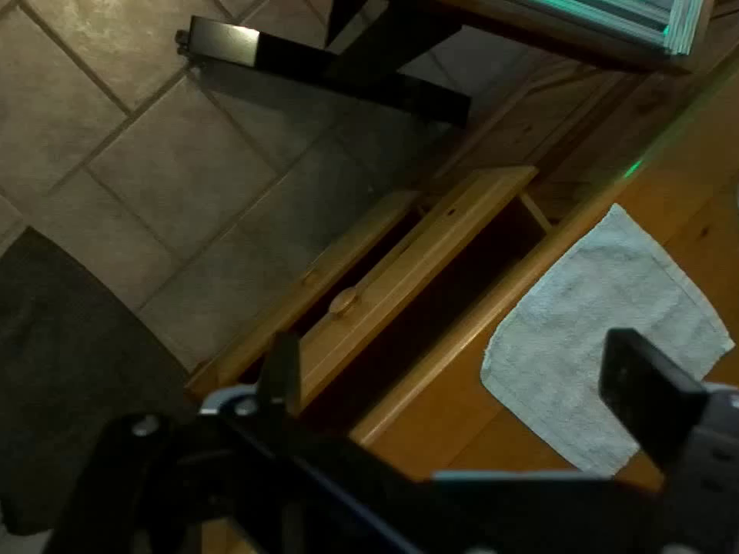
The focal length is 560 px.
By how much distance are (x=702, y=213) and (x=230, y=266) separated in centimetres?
103.9

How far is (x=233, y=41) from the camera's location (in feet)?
3.956

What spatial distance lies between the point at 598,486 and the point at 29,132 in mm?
1469

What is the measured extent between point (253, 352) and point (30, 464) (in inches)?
31.12

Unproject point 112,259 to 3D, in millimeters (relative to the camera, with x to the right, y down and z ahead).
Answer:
(-620, -42, 1334)

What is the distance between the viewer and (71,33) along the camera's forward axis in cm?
125.1

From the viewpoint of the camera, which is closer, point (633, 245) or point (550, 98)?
point (633, 245)

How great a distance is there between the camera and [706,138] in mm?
595

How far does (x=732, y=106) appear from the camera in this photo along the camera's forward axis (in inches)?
23.51

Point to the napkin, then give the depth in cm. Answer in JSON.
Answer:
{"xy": [560, 322], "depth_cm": 56.9}

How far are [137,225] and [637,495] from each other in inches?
54.82

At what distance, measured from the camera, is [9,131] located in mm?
1252

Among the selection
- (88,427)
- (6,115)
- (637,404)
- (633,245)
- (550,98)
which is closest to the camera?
(637,404)

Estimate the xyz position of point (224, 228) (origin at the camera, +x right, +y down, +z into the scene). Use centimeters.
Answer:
(-35.8, -11.8, 137.7)

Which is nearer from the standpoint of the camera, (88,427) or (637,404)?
(637,404)

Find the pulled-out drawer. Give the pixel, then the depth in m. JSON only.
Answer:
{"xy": [421, 262], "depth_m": 0.678}

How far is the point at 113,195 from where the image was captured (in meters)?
1.320

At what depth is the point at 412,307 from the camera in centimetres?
67.3

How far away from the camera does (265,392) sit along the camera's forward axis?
12.3 cm
